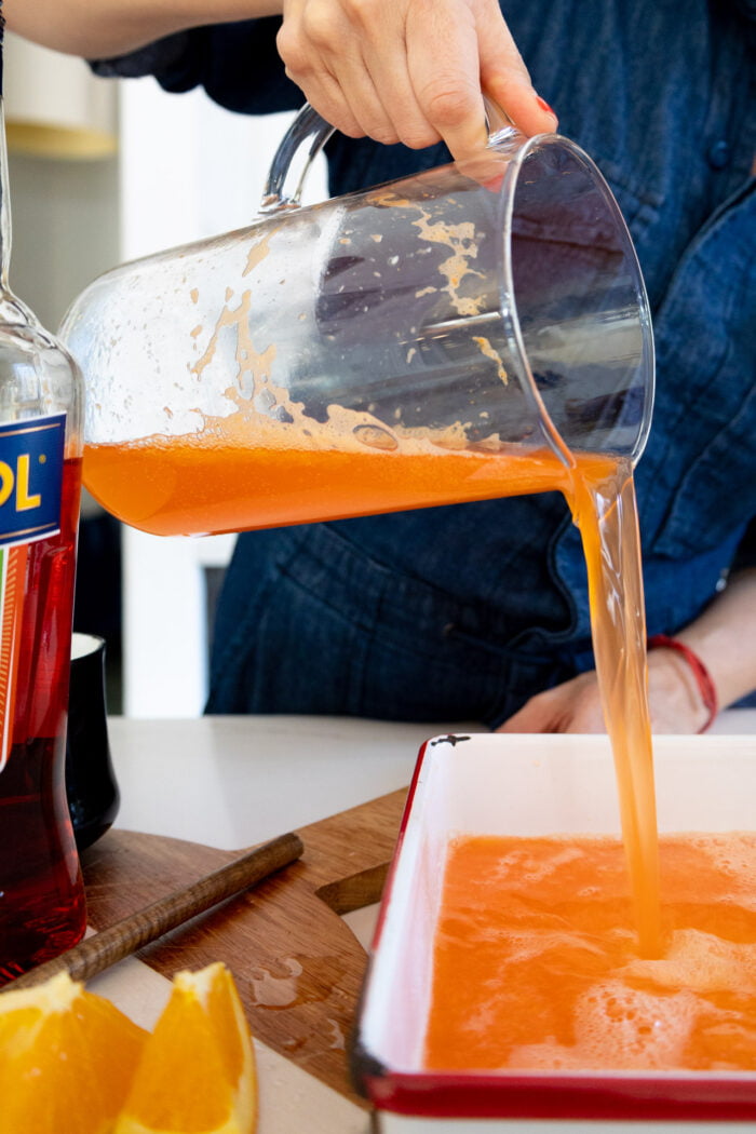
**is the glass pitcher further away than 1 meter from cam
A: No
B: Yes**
A

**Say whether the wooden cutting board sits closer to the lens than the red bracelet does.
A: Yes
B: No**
A

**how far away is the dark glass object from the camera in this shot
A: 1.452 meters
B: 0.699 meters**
B

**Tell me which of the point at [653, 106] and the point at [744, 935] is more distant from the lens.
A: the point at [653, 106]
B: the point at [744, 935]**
A

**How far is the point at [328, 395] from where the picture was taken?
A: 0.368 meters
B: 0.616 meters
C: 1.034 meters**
B

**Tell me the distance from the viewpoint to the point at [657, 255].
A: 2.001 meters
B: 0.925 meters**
B

